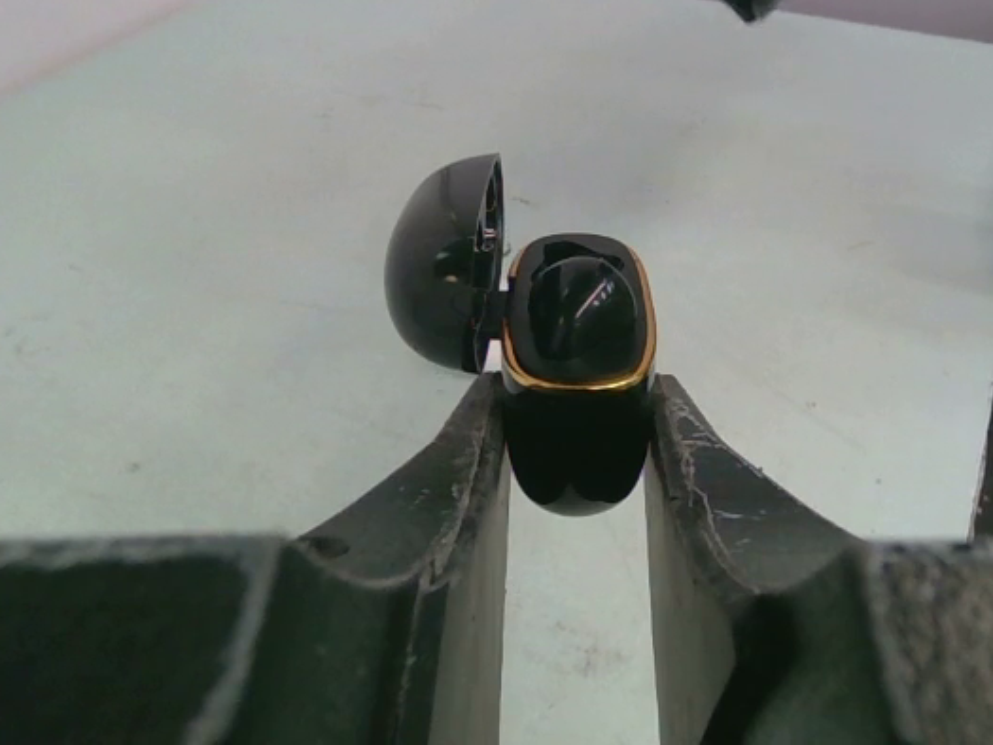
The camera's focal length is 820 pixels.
Compute the depth of the lid in camera coordinates.
Answer:
10.9 centimetres
From this photo, how wide is the lid?
Answer:
1.6 centimetres
